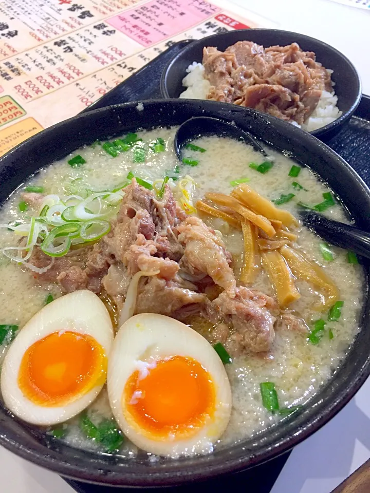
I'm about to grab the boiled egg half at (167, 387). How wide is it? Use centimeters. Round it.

4 cm

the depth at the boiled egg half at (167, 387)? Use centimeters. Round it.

Estimated at 21 cm.

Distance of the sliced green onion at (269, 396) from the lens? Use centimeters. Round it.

Looks like 21 cm.

